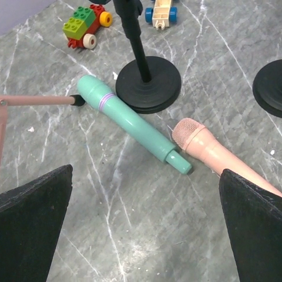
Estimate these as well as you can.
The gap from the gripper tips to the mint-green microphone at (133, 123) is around 24.2cm.
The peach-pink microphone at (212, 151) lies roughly 21.4cm from the fingertips.
